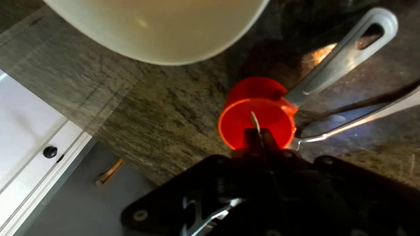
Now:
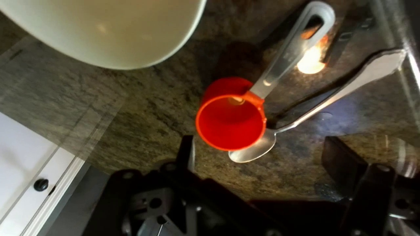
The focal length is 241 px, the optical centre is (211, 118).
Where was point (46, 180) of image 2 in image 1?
[55, 148]
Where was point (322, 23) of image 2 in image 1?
[382, 33]
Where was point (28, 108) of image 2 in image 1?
[45, 81]
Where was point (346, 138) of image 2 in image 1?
[377, 157]
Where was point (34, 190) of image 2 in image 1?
[43, 156]
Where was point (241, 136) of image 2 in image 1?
hidden
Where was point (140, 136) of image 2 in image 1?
[155, 124]
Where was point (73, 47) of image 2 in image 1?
[102, 33]
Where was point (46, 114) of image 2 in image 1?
[62, 89]
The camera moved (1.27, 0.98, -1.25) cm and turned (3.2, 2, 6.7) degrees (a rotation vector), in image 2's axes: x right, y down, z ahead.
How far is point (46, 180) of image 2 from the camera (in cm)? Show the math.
Same point in image 1: (55, 148)
Lens distortion: small
Corrected for the turn = (55, 148) rotated by (-3.2, -2, -6.7) degrees = (47, 182)
Shift in y = 182 - 180 = 2 px, too small to triangulate
Depth ≈ 140.5 cm
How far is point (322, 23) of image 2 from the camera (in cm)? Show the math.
Same point in image 1: (382, 33)
Lens distortion: small
Corrected for the turn = (382, 33) rotated by (-3.2, -2, -6.7) degrees = (357, 32)
Shift in x = 357 - 322 = 35 px
Pixels from centre = 357 - 211 = 146 px
Depth = (focal length × move right - pixels from centre × move ahead) / shift = (241 × 1.27 - 146 × (-1.25)) / 35 = (306.07 - (-182.5)) / 35 = 488.57 / 35 = 14.0 cm
